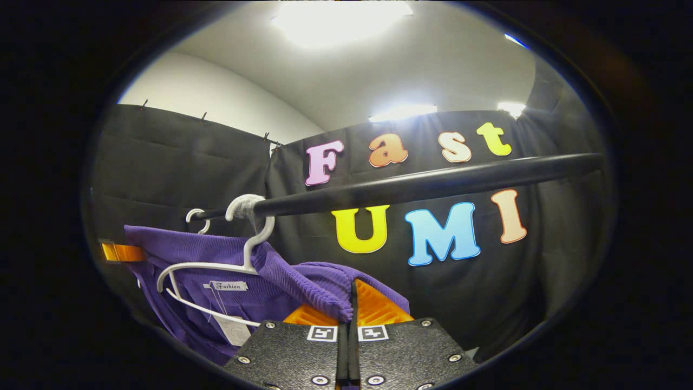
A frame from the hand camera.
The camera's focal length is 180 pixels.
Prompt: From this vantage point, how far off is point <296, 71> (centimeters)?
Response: 145 cm

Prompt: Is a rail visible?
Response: yes

